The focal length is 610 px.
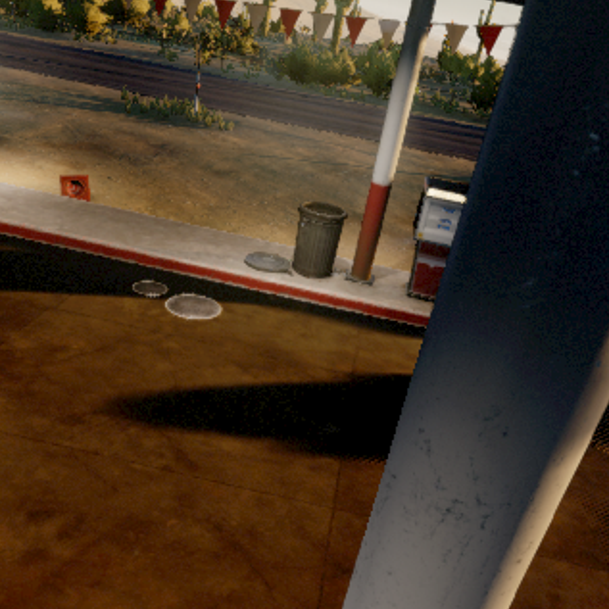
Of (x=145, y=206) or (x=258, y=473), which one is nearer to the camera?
(x=258, y=473)

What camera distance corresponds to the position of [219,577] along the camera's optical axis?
156 inches

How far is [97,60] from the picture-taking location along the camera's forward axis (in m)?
24.3

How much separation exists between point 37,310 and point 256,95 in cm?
1788

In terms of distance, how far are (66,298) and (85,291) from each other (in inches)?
12.0

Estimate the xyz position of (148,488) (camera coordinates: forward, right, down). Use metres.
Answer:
(4.60, -1.17, 1.41)

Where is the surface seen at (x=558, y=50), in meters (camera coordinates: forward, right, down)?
(0.67, 0.27, -0.27)

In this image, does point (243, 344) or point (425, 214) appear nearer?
point (243, 344)

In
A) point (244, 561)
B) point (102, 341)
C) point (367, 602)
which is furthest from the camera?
point (102, 341)

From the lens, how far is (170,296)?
25.1ft

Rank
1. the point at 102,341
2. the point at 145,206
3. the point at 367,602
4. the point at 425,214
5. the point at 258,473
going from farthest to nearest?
the point at 145,206 → the point at 425,214 → the point at 102,341 → the point at 258,473 → the point at 367,602

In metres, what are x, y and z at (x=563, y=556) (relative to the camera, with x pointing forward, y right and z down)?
(4.70, 2.06, 2.00)

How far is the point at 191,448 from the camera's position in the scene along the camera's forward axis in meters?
5.11

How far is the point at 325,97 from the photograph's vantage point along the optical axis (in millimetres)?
26289

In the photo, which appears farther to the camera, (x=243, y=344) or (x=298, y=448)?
(x=243, y=344)

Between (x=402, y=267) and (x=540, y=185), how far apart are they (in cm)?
950

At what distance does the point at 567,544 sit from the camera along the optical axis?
483 cm

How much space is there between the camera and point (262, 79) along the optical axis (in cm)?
2871

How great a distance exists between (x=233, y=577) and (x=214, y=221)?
23.7 feet

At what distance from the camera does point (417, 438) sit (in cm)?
90

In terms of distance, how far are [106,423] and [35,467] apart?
0.74m

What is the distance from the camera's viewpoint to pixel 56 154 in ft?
39.7

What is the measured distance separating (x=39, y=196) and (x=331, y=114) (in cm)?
1401
